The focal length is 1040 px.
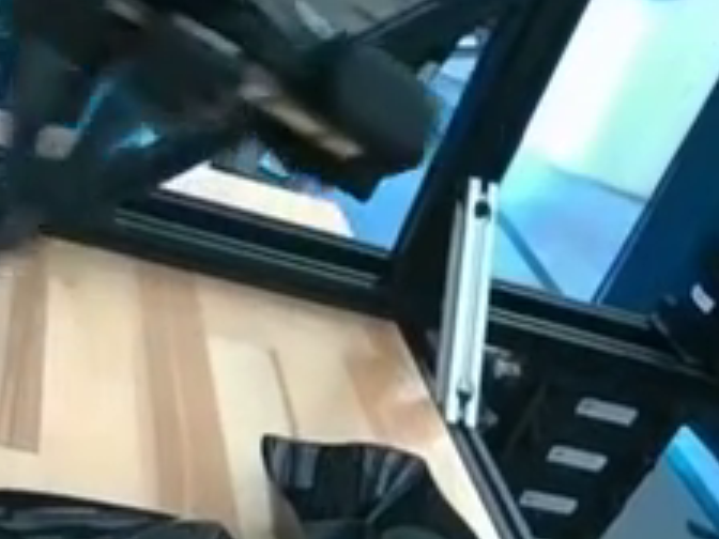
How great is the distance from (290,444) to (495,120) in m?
0.279

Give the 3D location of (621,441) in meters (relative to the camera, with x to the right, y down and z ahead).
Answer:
(0.186, 0.126, 0.778)

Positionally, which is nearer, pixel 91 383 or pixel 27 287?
pixel 91 383

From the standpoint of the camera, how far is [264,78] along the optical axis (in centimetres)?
30.4

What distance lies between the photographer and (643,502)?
257.1cm

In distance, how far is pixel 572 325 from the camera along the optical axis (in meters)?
0.764

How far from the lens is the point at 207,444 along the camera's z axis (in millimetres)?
488

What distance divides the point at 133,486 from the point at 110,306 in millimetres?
157

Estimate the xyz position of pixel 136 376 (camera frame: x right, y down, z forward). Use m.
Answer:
(-0.113, 0.054, 0.516)

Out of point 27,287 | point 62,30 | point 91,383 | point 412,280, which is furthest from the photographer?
point 412,280

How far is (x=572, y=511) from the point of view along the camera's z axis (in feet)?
2.614

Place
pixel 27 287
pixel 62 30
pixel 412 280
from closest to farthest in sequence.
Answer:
pixel 62 30 < pixel 27 287 < pixel 412 280

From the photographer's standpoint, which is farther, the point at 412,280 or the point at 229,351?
the point at 412,280

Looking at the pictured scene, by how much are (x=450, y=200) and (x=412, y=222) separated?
0.030 metres

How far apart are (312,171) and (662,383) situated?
492 mm

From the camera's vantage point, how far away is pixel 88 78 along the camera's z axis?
0.922 ft

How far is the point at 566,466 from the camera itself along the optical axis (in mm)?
777

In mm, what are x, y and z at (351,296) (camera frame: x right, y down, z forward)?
(-7, 19, 689)

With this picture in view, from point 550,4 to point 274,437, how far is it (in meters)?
0.306

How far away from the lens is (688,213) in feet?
10.441

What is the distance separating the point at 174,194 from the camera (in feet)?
2.296

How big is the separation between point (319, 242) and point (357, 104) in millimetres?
416
